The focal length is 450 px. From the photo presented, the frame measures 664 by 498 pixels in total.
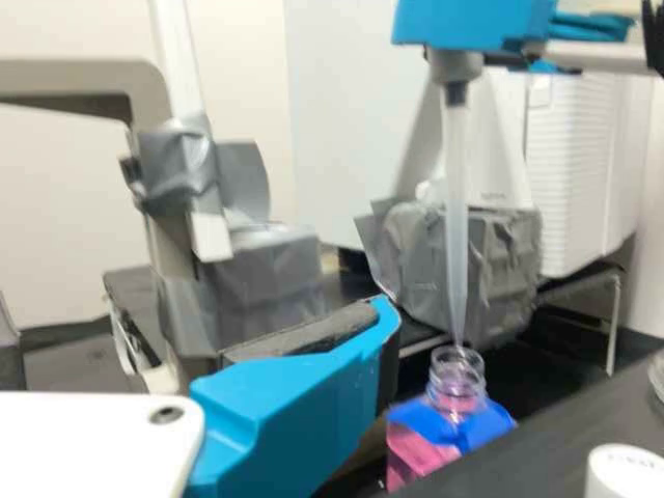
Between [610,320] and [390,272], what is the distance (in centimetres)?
36.7

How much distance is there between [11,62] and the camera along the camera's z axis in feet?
0.804

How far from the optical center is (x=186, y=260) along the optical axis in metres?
0.303

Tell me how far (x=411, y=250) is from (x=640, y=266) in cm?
44.4

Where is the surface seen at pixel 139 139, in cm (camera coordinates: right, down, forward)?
(-11.6, -6.7, 27.6)

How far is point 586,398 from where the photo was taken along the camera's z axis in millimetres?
320

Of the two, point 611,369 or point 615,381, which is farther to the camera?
point 611,369

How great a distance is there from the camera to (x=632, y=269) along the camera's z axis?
2.280ft

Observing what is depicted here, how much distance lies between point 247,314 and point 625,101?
485 millimetres

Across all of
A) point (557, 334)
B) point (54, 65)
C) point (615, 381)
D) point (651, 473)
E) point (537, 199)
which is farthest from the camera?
point (557, 334)

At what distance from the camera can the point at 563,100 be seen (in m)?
0.417

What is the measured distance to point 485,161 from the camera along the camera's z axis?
421 mm

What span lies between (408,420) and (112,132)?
75.0 centimetres

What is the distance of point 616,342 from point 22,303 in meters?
0.988

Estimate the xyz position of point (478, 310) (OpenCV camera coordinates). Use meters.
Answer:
(0.130, 0.054, 0.402)

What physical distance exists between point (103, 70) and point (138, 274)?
0.504 metres

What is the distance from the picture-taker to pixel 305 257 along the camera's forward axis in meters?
0.336

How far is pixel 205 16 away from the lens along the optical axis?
80.3cm

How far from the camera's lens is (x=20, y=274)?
0.796 meters

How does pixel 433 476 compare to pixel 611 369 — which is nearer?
pixel 433 476

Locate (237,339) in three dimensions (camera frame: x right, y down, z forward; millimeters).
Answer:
(-66, 63, 316)

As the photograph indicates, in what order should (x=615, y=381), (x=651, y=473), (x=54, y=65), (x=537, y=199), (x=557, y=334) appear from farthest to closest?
(x=557, y=334)
(x=537, y=199)
(x=615, y=381)
(x=54, y=65)
(x=651, y=473)

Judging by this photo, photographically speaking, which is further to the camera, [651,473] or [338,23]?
[338,23]
